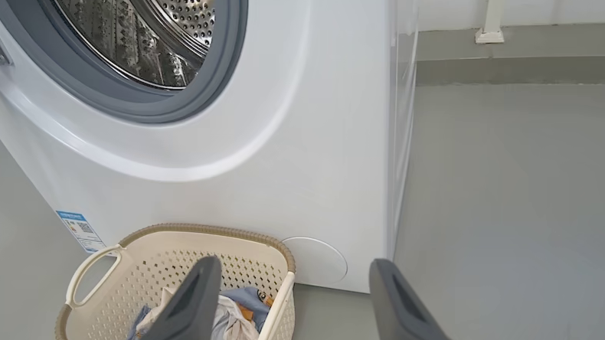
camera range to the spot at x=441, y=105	38.6 in
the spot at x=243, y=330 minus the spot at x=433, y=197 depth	-10.0 in
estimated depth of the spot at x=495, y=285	20.8 in
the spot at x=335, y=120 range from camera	14.5 in
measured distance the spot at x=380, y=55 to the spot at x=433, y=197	17.3 in
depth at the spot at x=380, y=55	12.7 in
